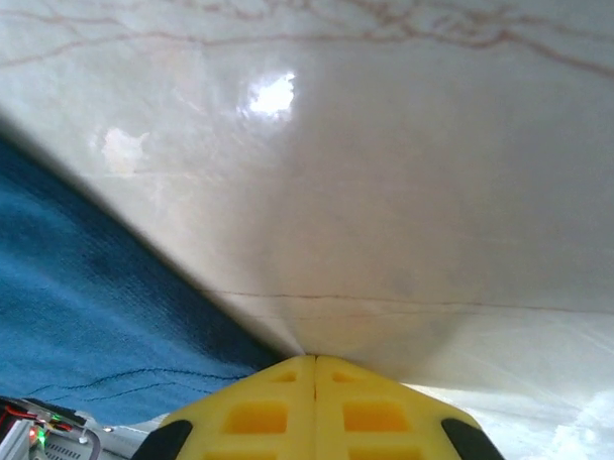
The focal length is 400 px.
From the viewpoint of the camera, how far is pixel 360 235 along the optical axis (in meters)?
0.051

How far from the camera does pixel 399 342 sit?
0.239 feet

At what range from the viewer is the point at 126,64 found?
0.130ft

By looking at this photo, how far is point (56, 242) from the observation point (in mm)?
65

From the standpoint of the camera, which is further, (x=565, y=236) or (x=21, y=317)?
(x=21, y=317)

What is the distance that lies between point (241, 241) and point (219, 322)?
0.030 metres

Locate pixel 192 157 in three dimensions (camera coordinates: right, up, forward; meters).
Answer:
(-0.014, 0.009, 0.048)

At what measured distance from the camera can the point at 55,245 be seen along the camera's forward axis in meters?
0.065

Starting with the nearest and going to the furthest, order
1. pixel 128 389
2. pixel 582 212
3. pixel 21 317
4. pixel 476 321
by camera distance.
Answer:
pixel 582 212
pixel 476 321
pixel 21 317
pixel 128 389

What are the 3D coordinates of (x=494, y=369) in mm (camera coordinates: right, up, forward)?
(34, -25, 72)

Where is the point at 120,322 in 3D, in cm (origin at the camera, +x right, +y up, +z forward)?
(-3.6, -1.8, 7.7)

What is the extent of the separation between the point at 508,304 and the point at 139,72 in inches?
2.13

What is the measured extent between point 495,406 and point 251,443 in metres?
0.056

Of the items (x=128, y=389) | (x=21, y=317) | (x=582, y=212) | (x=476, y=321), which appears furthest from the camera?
(x=128, y=389)

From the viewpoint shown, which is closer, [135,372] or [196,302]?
[196,302]

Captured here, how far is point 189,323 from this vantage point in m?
0.078

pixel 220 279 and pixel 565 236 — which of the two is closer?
pixel 565 236

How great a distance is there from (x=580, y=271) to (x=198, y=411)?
0.196 feet

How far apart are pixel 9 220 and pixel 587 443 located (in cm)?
12.4

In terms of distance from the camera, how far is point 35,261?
0.221 ft

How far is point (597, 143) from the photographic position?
0.109ft

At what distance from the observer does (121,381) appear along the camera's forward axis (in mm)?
117

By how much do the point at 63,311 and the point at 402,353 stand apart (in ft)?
0.228
